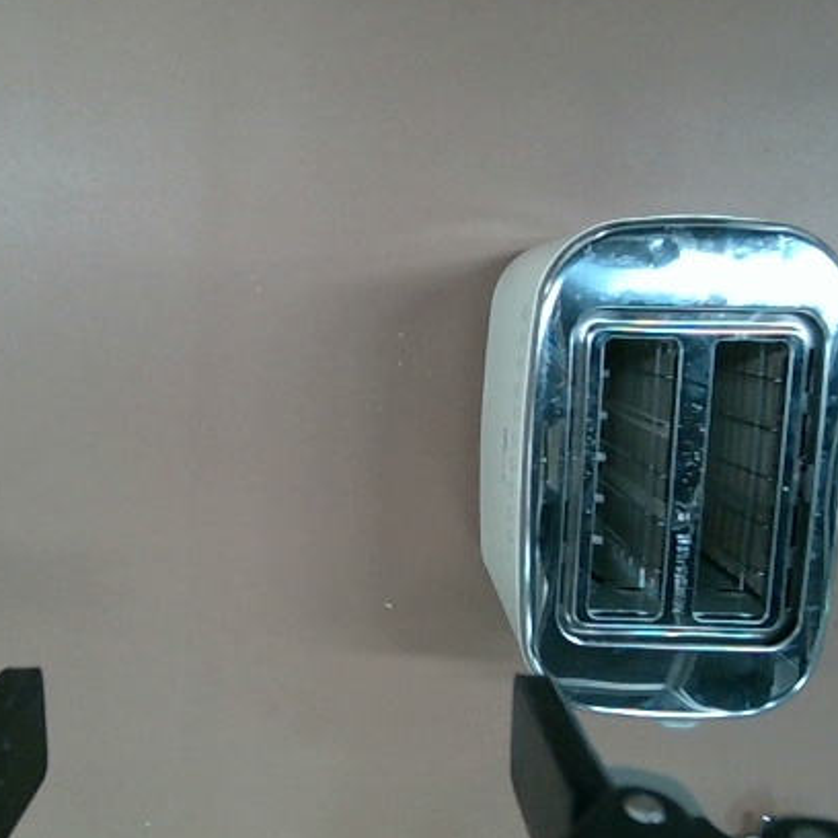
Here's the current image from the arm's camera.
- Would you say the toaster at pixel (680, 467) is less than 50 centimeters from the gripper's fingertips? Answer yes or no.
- Yes
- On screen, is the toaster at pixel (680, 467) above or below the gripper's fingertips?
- Above
